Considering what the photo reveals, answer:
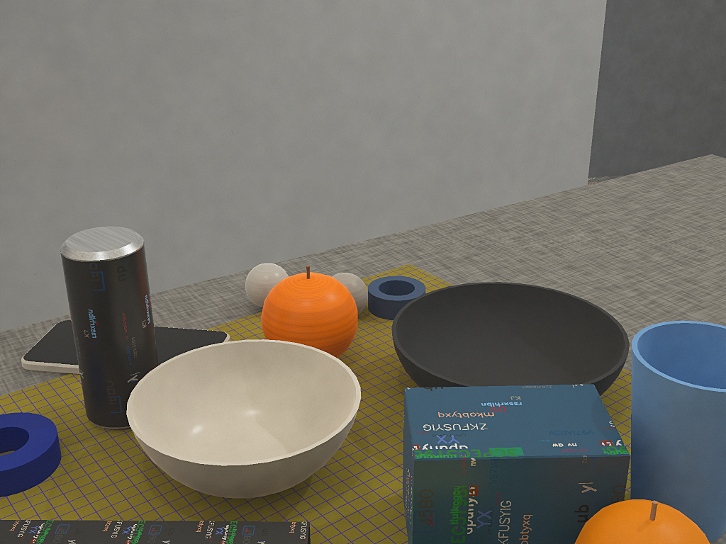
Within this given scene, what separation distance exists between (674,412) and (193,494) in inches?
11.36

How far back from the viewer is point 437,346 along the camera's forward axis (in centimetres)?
68.1

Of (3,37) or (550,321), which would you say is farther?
(3,37)

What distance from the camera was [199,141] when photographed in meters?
1.03

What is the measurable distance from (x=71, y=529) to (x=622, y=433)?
0.36 meters

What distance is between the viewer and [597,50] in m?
1.33

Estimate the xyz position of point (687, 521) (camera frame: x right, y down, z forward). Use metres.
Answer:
(0.159, 0.122, 0.430)

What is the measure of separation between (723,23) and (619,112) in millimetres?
475

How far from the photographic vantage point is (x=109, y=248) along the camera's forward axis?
0.56 meters

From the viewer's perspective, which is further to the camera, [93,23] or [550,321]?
[93,23]

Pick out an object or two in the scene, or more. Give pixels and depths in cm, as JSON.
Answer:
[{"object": "box", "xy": [508, 463], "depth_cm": 45.2}, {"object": "ball", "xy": [263, 281], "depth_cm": 75.6}]

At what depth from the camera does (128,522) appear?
19.03 inches

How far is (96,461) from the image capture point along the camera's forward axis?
575 millimetres

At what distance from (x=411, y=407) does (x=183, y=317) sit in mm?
329

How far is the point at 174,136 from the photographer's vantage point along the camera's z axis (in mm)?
1009

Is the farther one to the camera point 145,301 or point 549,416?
point 145,301

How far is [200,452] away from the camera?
22.67 inches

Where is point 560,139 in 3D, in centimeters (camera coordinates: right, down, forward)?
(30.5, -20.6, 135.8)
